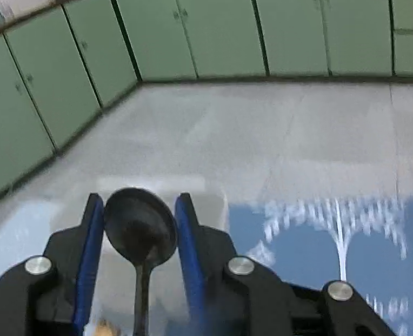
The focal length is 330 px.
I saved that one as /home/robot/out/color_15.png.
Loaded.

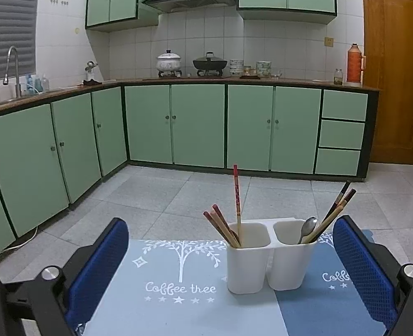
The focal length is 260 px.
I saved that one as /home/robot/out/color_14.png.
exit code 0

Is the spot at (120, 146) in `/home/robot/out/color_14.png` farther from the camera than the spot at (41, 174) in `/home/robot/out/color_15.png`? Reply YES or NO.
YES
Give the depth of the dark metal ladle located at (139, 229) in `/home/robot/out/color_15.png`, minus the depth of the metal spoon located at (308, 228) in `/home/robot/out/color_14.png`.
-289 mm
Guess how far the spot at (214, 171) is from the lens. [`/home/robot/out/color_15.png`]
1342 mm
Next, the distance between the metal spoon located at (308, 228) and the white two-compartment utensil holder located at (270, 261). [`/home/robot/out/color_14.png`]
88 mm
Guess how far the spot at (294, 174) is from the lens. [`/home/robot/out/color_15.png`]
1228 mm
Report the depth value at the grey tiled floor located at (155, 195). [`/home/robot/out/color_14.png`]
1841 mm
